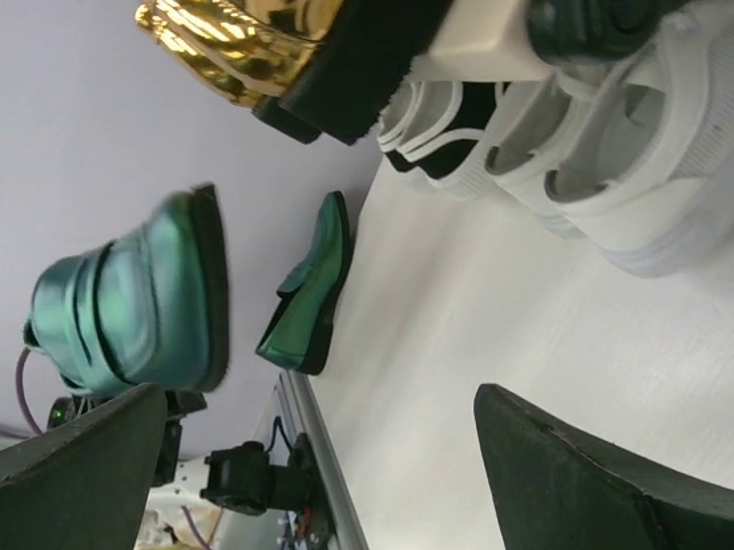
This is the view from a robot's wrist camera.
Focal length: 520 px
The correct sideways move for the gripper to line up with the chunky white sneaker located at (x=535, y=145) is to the right.
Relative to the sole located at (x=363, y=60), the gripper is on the left.
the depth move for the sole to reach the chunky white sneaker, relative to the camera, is farther
